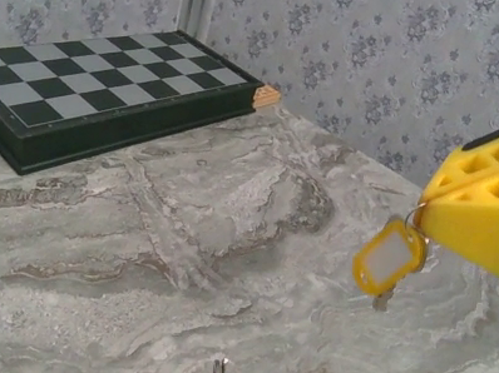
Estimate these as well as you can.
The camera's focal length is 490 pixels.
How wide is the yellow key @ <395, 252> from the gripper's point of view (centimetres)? Side to side, the width of the yellow key @ <395, 252> is about 2.1 centimetres.
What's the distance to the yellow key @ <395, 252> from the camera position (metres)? In this image, the depth of the yellow key @ <395, 252> is roughly 0.204 metres.
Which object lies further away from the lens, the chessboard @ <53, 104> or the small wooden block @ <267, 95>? Of the chessboard @ <53, 104> and the small wooden block @ <267, 95>, the one farther from the camera is the small wooden block.
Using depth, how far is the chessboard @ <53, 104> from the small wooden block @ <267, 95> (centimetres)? The actual distance between the chessboard @ <53, 104> and the small wooden block @ <267, 95> is close to 33.0 centimetres.
